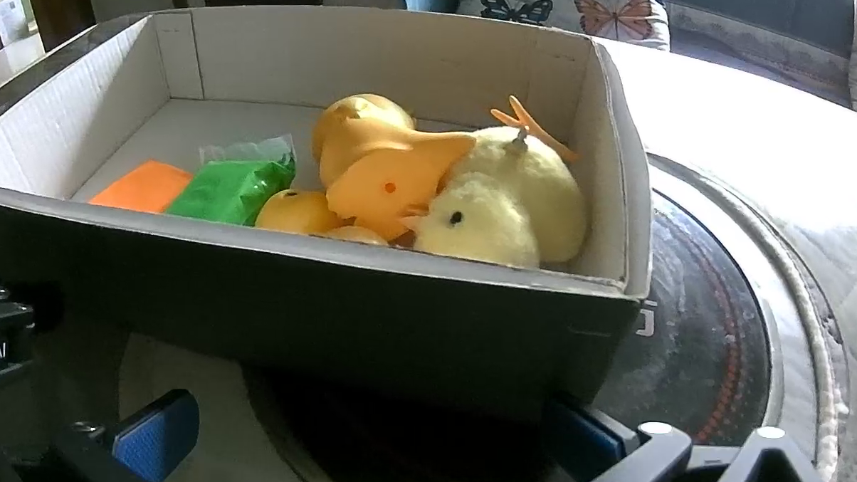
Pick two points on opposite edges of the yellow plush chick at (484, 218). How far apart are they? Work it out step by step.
Real size: about 3.6 cm
Edge pixels: (428, 209), (529, 226)
Apparent size = sqrt((529 - 428)^2 + (226 - 209)^2) = 102 px
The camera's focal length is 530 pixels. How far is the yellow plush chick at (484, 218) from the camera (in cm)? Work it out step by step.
Distance from the camera = focal length * real size / apparent size = 530 * 3.6 / 102 = 18.7 cm
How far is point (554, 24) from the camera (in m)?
1.259
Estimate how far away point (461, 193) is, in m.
0.180
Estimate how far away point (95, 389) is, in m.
0.186
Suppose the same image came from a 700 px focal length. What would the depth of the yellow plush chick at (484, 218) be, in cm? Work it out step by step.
Distance from the camera = focal length * real size / apparent size = 700 * 3.6 / 102 = 24.7 cm
